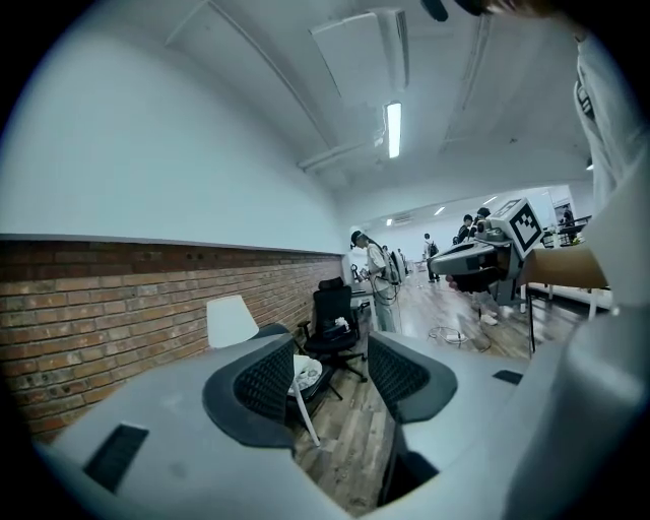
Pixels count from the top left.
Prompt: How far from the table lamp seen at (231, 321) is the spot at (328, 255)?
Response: ~7.9 feet

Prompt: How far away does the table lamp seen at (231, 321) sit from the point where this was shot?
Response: ~1.7 feet

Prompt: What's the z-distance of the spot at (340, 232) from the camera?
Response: ~11.7 feet

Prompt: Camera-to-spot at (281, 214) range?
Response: ~4.9 feet

